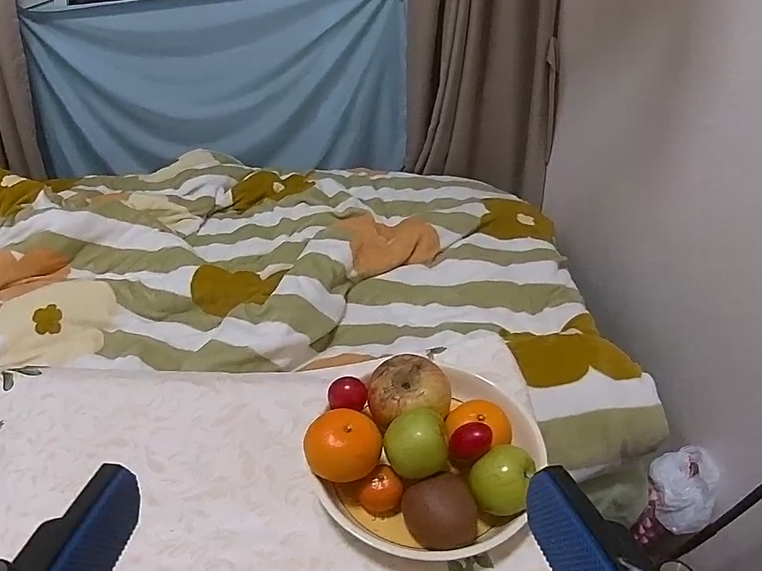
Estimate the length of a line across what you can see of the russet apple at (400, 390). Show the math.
True span ≈ 7.0 cm
Edges: (367, 398), (449, 380)
Span in pixels = √((449 - 367)² + (398 - 380)²) = 84 px
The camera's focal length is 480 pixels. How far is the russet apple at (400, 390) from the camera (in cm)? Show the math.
Depth = focal length · true span / span in pixels = 480 · 7.0 / 84 = 40.0 cm
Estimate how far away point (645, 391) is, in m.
0.561
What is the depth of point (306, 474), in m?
0.396
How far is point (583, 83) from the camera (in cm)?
98.7
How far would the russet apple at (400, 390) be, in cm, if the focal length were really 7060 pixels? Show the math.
Depth = focal length · true span / span in pixels = 7060 · 7.0 / 84 = 588.3 cm
